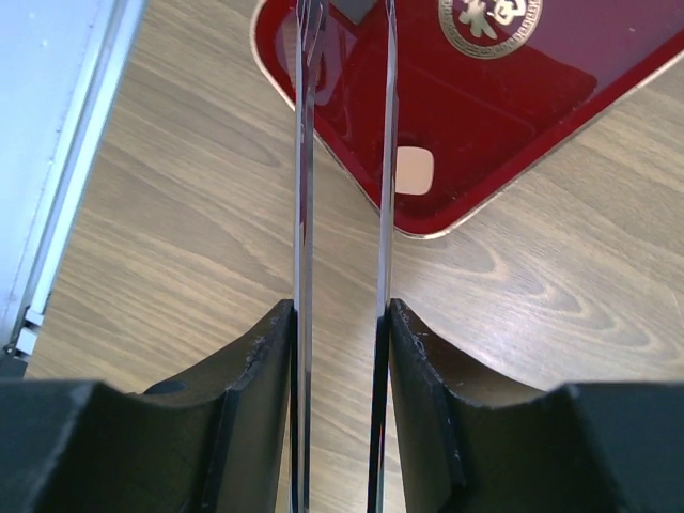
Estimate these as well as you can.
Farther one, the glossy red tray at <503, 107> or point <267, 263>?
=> Point <267, 263> sits farther back.
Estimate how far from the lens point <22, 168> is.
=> It's about 29 centimetres away.
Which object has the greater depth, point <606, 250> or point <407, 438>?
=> point <606, 250>
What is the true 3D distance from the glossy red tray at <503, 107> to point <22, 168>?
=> I get 32 centimetres.
